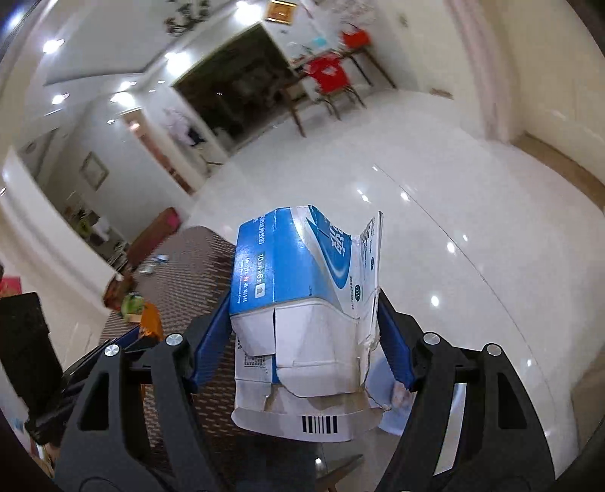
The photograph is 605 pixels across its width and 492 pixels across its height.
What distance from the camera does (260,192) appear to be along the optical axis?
2.352 metres

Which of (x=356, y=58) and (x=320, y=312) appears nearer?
(x=320, y=312)

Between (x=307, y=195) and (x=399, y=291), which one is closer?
(x=399, y=291)

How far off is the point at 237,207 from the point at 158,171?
1.807m

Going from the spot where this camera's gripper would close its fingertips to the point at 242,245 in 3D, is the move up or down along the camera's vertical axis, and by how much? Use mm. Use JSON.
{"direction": "up", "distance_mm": 31}

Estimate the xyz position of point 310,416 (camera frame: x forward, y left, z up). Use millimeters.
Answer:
(67, -3, -67)

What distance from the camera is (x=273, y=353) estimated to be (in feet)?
0.275

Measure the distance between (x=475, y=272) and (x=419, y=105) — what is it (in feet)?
6.283

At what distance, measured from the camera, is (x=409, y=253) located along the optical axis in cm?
97.9

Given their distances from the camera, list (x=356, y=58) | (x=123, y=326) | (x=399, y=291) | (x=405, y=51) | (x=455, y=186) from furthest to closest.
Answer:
(x=356, y=58), (x=405, y=51), (x=455, y=186), (x=399, y=291), (x=123, y=326)

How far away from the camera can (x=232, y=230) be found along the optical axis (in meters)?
2.120

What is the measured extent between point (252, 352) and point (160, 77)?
17.089 feet

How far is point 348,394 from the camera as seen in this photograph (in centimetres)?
7.2

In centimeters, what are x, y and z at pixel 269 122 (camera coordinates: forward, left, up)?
(453.4, 70.3, 235.9)

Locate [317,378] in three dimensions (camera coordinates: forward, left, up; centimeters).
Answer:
(7.2, -0.5, -5.2)

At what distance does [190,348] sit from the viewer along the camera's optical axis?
74 mm

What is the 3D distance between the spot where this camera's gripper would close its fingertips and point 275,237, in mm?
41

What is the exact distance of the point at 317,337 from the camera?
0.079 meters

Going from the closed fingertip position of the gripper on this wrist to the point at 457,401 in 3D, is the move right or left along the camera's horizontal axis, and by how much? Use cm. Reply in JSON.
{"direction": "right", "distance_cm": 35.6}

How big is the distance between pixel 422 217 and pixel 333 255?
113.2 centimetres

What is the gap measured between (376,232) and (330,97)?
2.949 metres

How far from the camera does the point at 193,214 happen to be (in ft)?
10.635

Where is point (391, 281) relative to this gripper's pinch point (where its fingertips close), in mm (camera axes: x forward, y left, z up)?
(812, -381, -167)

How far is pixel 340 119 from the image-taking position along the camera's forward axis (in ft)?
8.730

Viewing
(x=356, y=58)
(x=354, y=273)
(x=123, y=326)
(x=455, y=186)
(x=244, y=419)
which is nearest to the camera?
(x=244, y=419)

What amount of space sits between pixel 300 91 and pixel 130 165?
3494 millimetres

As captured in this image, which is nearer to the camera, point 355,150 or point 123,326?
point 123,326
